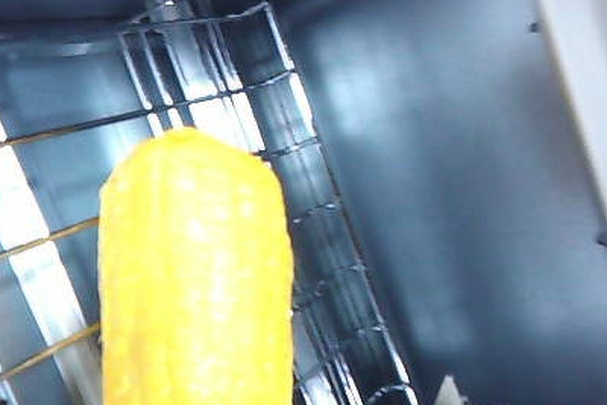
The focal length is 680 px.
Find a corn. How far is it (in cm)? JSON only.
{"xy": [194, 396], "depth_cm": 11.5}
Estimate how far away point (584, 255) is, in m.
0.279
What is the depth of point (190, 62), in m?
0.277
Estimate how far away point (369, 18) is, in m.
0.288
